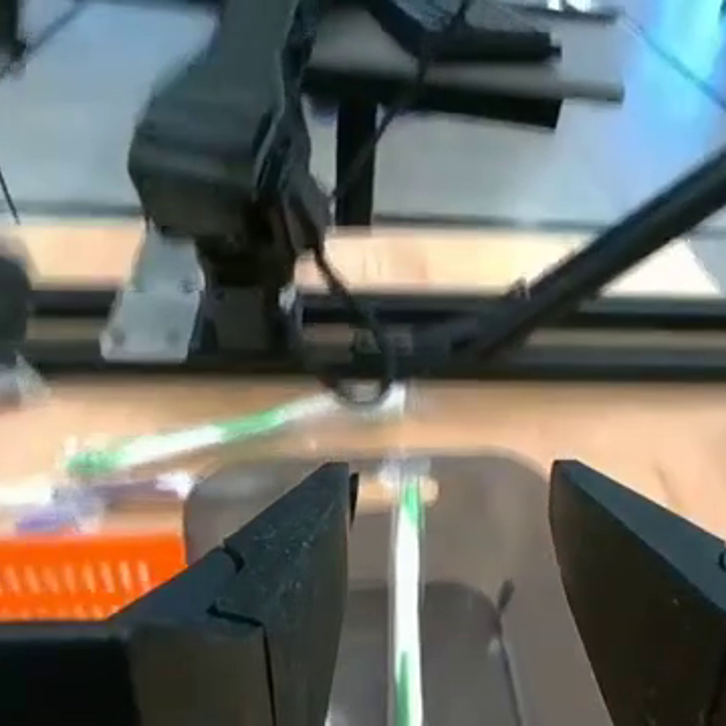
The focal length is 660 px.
[INFO] pre-approach end effector alignment for the orange basket near (x=29, y=577): 148 mm left and 105 mm down
[INFO] depth reading for the orange basket near (x=29, y=577): 249 mm
